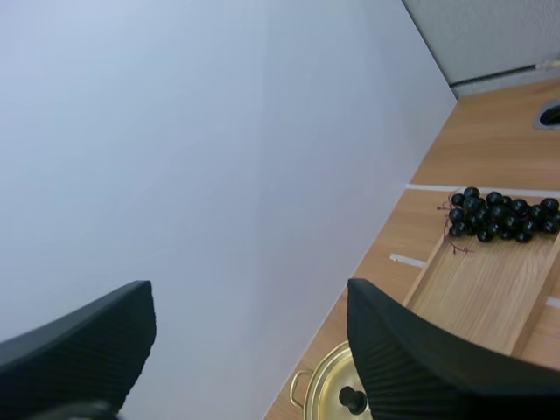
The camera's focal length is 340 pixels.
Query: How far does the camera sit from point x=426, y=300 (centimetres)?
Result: Approx. 51.9 centimetres.
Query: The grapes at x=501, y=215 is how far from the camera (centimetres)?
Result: Approx. 47.1 centimetres.
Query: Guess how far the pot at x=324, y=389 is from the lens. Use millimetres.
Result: Approx. 472 millimetres.
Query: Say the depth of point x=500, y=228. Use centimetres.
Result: Approx. 47.4 centimetres.
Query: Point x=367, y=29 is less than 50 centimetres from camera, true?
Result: No.
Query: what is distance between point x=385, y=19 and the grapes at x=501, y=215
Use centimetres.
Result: Approx. 42.1 centimetres.
